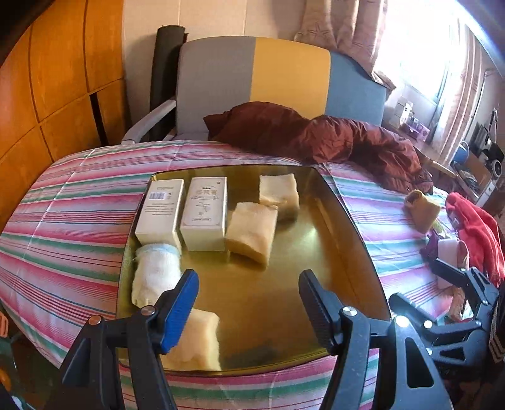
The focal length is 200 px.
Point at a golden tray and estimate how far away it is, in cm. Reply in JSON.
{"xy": [265, 332], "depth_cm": 19.1}
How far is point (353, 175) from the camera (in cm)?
42.6
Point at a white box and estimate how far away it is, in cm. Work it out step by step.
Position in the image: (204, 215)
Opposite edges: (183, 213), (226, 213)
Size in pixels = 226 - 183 = 43 px
Real size ≈ 5.4 cm
Depth = focal length · real size / size in pixels = 200 · 5.4 / 43 = 25.1 cm
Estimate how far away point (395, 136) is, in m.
0.428
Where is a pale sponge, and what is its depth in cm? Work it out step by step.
Position in the image: (251, 229)
Opposite edges: (228, 227), (273, 236)
Size in pixels = √((273 - 228)² + (236 - 227)²) = 46 px
Real size ≈ 5.6 cm
Depth = focal length · real size / size in pixels = 200 · 5.6 / 46 = 24.3 cm
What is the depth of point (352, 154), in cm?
45.4
